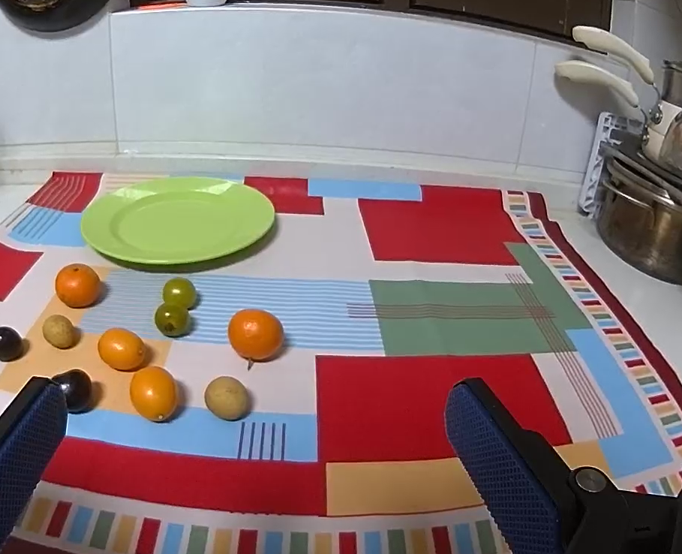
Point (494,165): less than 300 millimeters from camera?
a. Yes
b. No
b. No
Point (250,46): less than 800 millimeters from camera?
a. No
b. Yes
b. Yes
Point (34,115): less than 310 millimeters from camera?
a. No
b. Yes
a. No
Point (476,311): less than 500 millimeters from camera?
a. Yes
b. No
a. Yes
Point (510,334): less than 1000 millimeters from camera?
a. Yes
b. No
a. Yes
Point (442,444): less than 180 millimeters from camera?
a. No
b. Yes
a. No
